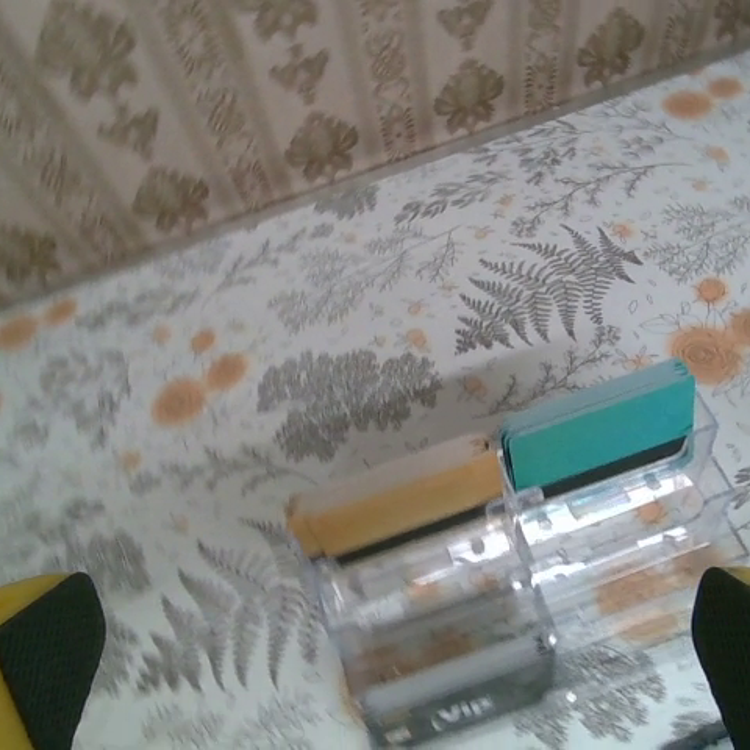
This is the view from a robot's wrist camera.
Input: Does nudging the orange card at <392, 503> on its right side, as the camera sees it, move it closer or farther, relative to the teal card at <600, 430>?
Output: Farther.
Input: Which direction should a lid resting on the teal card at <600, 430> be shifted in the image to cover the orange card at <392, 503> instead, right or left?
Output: Left.
